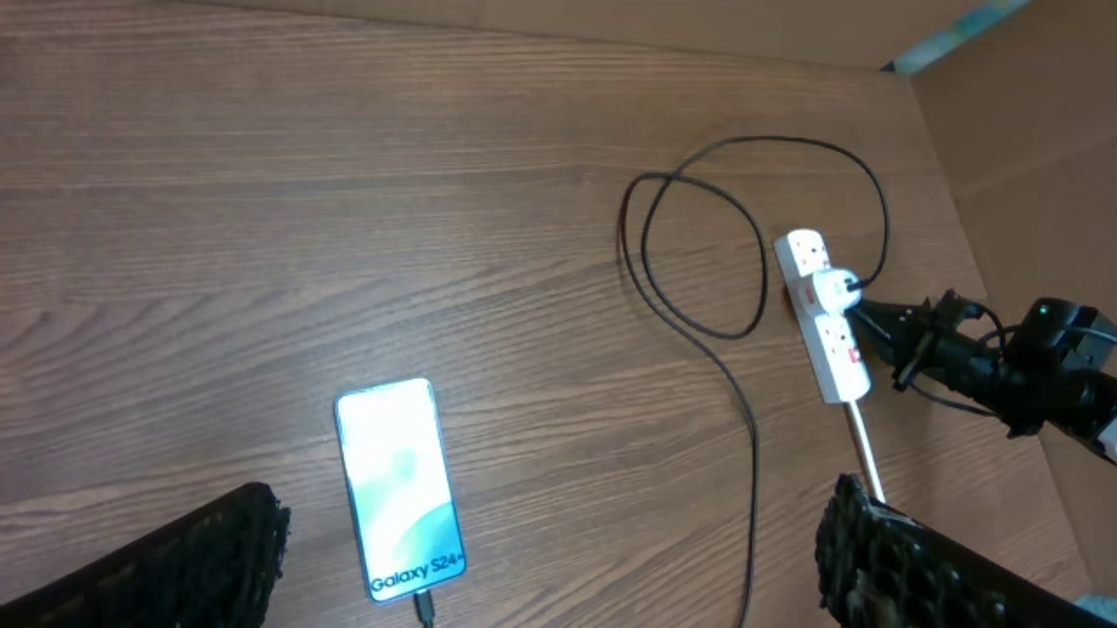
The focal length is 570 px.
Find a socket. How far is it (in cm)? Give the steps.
Position in the image: (815, 281)
Edge pixels: (804, 229), (859, 398)
Apparent size = √((859 − 804)² + (398 − 229)²) = 178 px
Actual size ≈ 20.8 cm
Depth = focal length × actual size / apparent size = 570 × 20.8 / 178 = 66.6 cm
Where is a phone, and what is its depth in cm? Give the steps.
Position in the image: (393, 456)
Edge pixels: (379, 385), (419, 591)
Apparent size = √((419 − 379)² + (591 − 385)²) = 210 px
Actual size ≈ 16.0 cm
Depth = focal length × actual size / apparent size = 570 × 16.0 / 210 = 43.4 cm
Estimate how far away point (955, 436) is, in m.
0.749
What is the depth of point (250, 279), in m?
0.439
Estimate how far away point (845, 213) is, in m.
0.765
